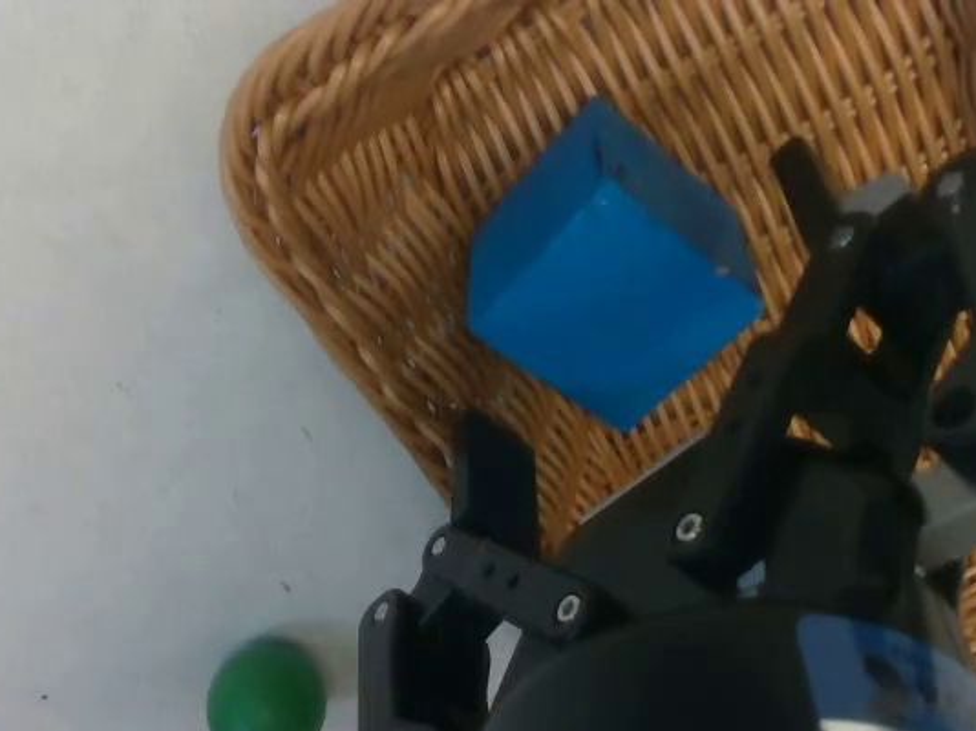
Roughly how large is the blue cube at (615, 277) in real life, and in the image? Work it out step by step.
Actual size ≈ 6.6 cm
Edges: (532, 377), (697, 179)
Size in pixels = sqrt((697 - 532)^2 + (377 - 179)^2) = 258 px
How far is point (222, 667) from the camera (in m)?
0.41
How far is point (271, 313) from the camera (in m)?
0.33
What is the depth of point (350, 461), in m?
0.37
